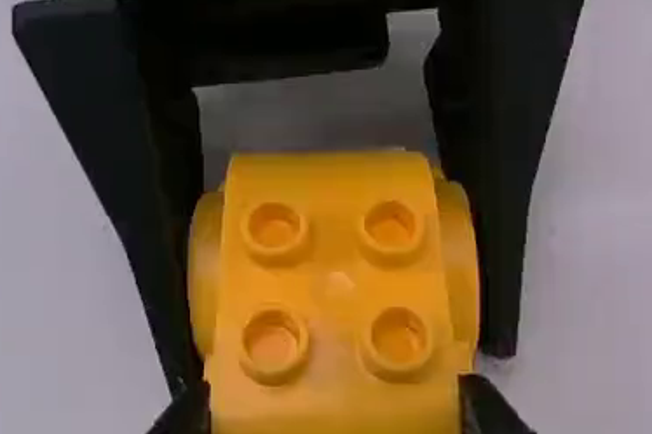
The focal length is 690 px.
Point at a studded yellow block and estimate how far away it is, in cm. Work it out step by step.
Location: (333, 283)
Opposite edges: (207, 365), (472, 362)
Span in the image = sqrt((472 - 207)^2 + (365 - 362)^2) = 265 px
Physical span ≈ 3.8 cm
Distance = focal length * physical span / span in the image = 690 * 3.8 / 265 = 9.9 cm
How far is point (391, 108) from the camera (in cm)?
18.2
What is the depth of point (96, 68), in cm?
11.1
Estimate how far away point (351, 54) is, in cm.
15.3
